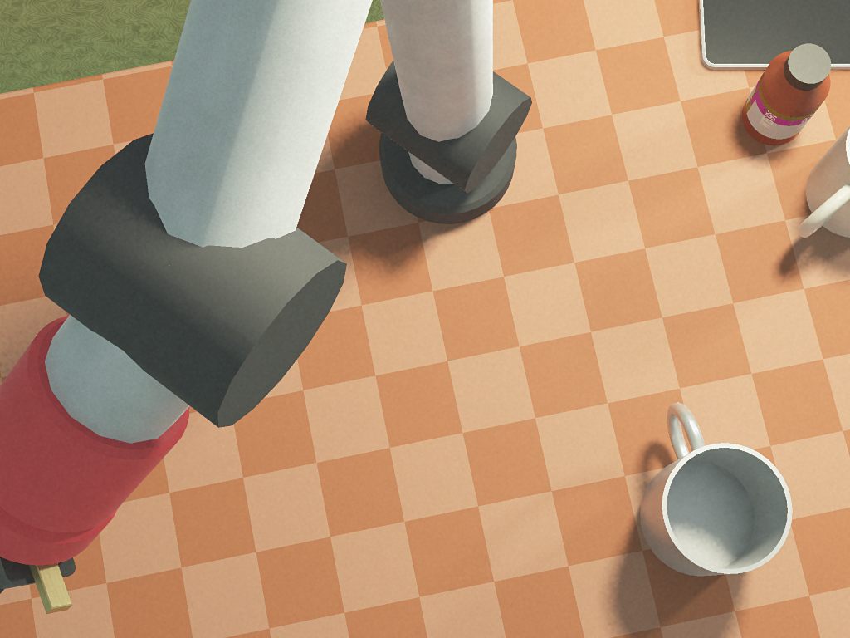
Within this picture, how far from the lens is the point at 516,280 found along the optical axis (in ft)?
3.22

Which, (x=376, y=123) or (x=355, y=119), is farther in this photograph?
(x=355, y=119)

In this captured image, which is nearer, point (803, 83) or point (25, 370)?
point (25, 370)

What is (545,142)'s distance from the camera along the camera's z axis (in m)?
1.00

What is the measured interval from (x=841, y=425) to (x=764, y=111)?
239 millimetres

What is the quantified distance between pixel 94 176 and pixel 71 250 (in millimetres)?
28

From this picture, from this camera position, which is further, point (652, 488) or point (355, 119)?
point (355, 119)

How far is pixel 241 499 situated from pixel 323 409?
8.9cm

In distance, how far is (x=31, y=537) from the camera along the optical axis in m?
0.55

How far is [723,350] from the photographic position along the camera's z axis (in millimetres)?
968

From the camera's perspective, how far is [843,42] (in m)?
1.01

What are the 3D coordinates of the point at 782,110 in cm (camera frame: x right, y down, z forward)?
(25.9, -15.1, 93.6)

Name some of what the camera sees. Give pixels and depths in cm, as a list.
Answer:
- bottle (788, 95): 92.4 cm

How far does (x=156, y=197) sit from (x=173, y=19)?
1303mm

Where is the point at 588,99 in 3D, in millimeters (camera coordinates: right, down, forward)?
(128, -172, 1011)

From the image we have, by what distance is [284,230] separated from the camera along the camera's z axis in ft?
1.56

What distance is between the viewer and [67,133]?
1009mm

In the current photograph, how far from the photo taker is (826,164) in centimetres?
94.3
